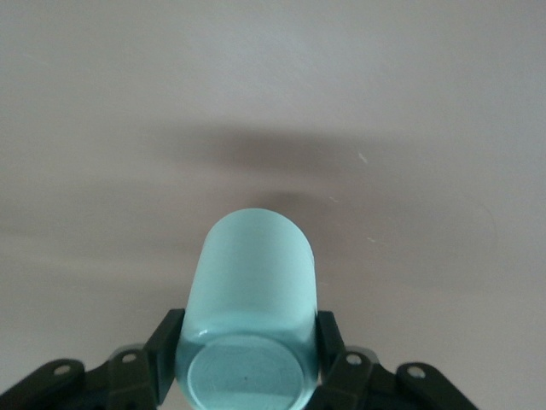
(1) Any idea how far the cup at pixel column 253, row 273 is from the spot at column 107, row 361? Tell me briefly.
Solution: Just about 62 millimeters.
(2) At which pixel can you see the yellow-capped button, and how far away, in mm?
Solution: This photo doesn't show any yellow-capped button.
